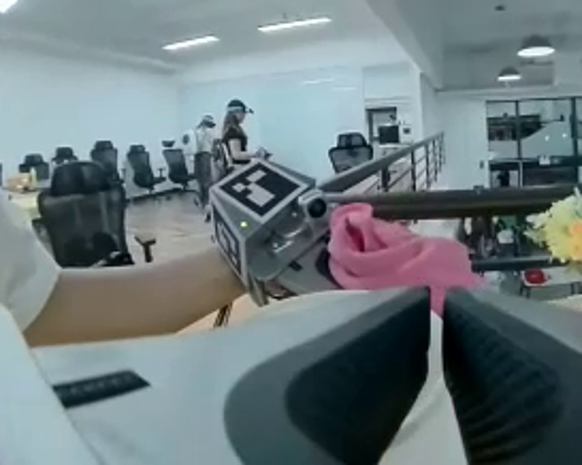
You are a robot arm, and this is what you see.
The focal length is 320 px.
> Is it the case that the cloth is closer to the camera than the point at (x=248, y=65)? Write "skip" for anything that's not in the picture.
Yes
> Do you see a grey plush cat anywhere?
No
